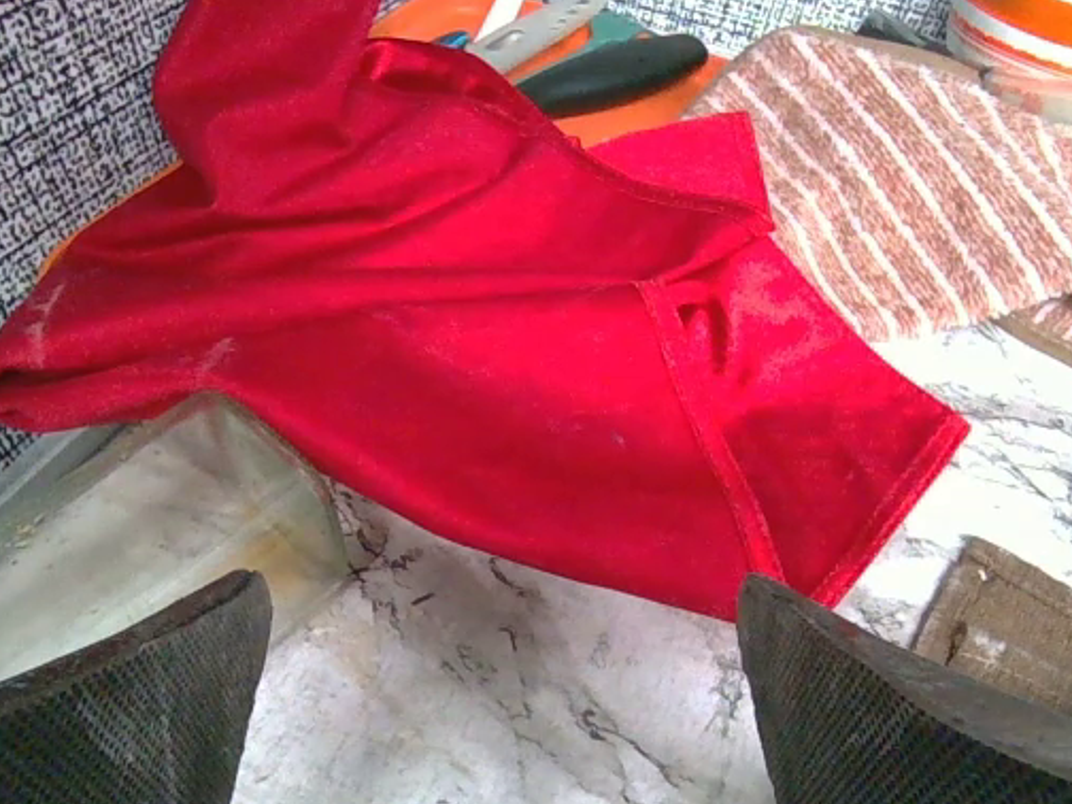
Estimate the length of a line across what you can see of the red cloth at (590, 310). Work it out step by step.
True span ~ 30.7 cm
Opposite edges: (145, 190), (942, 406)
Apparent span = sqrt((942 - 145)**2 + (406 - 190)**2) = 826 px
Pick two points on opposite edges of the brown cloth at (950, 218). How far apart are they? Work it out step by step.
True span ~ 9.6 cm
Opposite edges: (922, 332), (983, 89)
Apparent span = sqrt((983 - 922)**2 + (332 - 89)**2) = 251 px
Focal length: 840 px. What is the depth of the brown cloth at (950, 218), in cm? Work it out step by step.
Depth = focal length * true span / apparent span = 840 * 9.6 / 251 = 32.1 cm
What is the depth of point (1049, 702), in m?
0.23
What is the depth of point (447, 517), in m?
0.22
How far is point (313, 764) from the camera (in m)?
0.21
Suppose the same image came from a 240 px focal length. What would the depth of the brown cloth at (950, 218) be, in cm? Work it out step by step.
Depth = focal length * true span / apparent span = 240 * 9.6 / 251 = 9.2 cm
